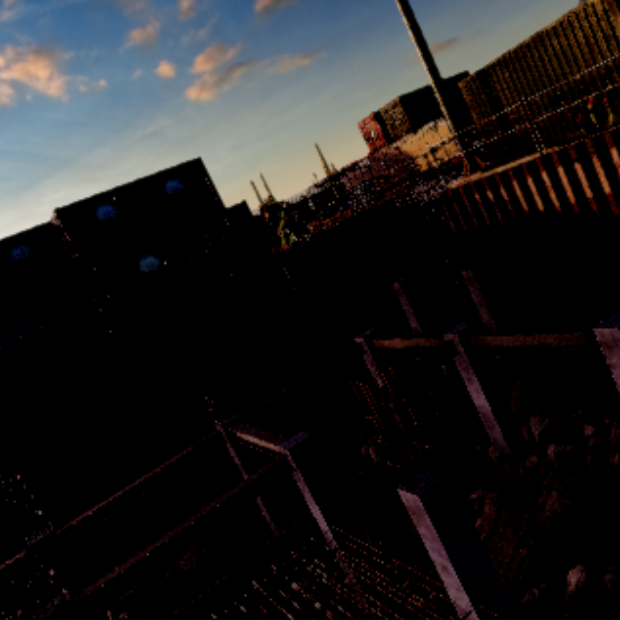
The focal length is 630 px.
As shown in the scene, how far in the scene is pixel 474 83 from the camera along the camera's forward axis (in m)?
16.4

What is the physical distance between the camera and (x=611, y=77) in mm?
12142

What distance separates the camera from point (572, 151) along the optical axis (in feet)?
41.2

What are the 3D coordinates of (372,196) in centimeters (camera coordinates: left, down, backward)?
(-416, -701, -3792)

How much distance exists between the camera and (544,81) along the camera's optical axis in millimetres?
13970

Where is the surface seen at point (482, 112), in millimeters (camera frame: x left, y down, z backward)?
(-4927, -5561, -16709)

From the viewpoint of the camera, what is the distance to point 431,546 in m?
9.33

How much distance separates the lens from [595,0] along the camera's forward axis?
11.6 meters

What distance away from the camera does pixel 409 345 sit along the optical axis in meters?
18.1

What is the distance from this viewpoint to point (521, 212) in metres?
14.9

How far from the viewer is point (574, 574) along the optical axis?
1117 cm

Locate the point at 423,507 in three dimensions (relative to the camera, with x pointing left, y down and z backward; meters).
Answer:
(-1.69, 2.79, -8.88)
